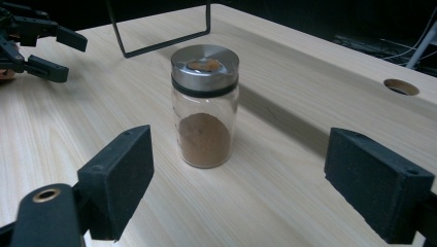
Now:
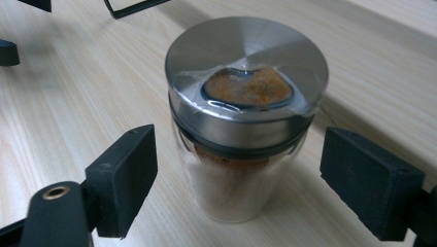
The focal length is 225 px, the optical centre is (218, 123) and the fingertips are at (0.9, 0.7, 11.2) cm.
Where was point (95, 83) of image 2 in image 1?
[113, 96]
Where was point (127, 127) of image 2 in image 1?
[137, 122]
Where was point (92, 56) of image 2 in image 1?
[110, 80]
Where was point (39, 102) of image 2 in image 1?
[74, 107]
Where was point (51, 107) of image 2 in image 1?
[83, 110]
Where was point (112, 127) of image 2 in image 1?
[127, 121]
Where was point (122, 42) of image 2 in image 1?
[131, 72]
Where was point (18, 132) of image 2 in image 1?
[60, 123]
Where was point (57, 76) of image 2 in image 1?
[85, 92]
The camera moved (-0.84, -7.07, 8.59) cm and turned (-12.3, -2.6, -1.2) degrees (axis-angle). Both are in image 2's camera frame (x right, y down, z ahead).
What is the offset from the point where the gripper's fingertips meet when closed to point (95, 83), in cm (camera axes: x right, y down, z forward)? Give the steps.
Match in image 1: (113, 96)
Lens distortion: small
With the camera's turn undone = (113, 96) rotated by (12.3, 2.6, 1.2) degrees = (121, 44)
Parallax in y = 44 - 83 = -39 px
Pixels from centre = 44 - 123 = -79 px
Depth = (focal length * move down - pixels from centre * move ahead) / parallax = (225 * (-7.07) - (-79) * 8.59) / (-39) = (-1590.75 - (-678.61)) / (-39) = -912.14 / (-39) = 23.4 cm
Right of the camera = (x - centre x) * depth / focal length = (95 - 218) * 23.4 / 225 = -12.8 cm
Down from the camera = (y - centre y) * depth / focal length = (83 - 123) * 23.4 / 225 = -4.2 cm
Offset = (right, down, depth) - fingertips = (-12.8, -4.2, 23.4) - (0.9, 0.7, 11.2) = (-13.7, -4.9, 12.2) cm
Would closing now pinch that exact spot? no
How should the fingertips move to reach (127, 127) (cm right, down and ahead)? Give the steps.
Match in image 1: (137, 122)
Lens distortion: small
With the camera's turn undone = (137, 122) rotated by (12.3, 2.6, 1.2) degrees = (147, 72)
Parallax in y = 72 - 127 = -55 px
Pixels from centre = 72 - 123 = -51 px
Depth = (focal length * move down - pixels from centre * move ahead) / parallax = (225 * (-7.07) - (-51) * 8.59) / (-55) = (-1590.75 - (-438.09)) / (-55) = -1152.66 / (-55) = 21.0 cm
Right of the camera = (x - centre x) * depth / focal length = (127 - 218) * 21.0 / 225 = -8.5 cm
Down from the camera = (y - centre y) * depth / focal length = (127 - 123) * 21.0 / 225 = 0.4 cm
Offset = (right, down, depth) - fingertips = (-8.5, 0.4, 21.0) - (0.9, 0.7, 11.2) = (-9.4, -0.3, 9.8) cm
Would closing now pinch that exact spot? no
